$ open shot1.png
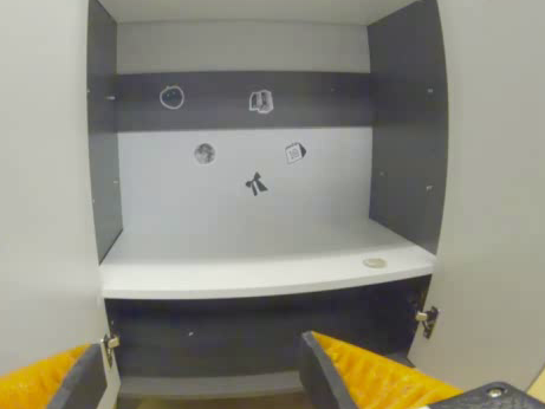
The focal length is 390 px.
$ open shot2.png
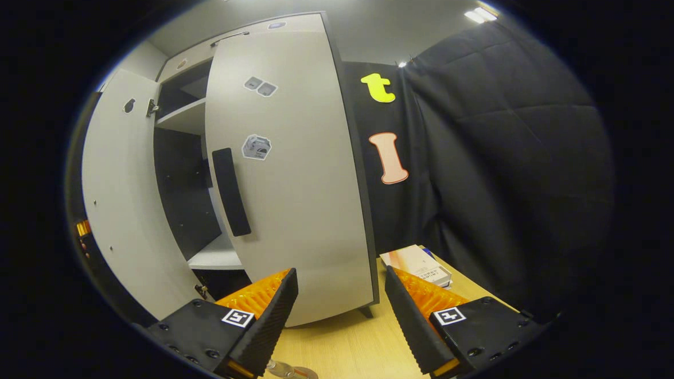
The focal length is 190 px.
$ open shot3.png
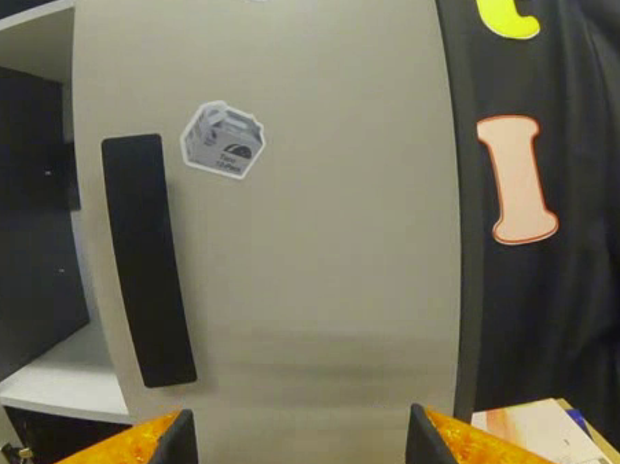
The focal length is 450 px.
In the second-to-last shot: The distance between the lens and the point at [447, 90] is 71cm.
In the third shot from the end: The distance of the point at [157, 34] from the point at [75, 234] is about 48cm.
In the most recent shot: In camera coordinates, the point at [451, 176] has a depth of 32cm.
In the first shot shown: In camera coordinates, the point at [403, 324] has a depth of 62cm.
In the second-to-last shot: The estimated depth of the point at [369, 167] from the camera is 92cm.
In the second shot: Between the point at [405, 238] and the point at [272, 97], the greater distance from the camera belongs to the point at [405, 238].
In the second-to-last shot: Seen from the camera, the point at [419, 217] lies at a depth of 99cm.
